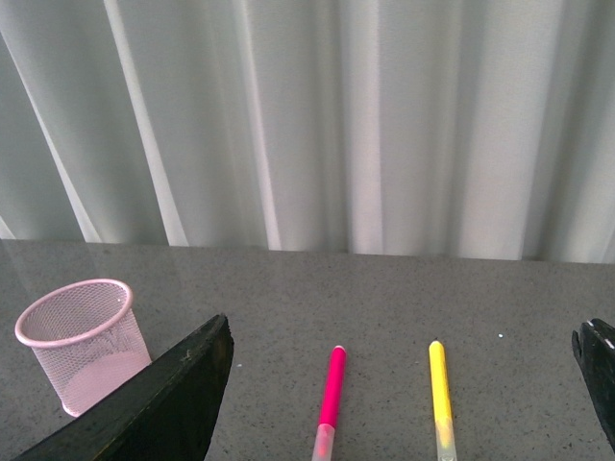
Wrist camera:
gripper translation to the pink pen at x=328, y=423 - 1.5 in left, 10.7 in down, 5.5 in forward.
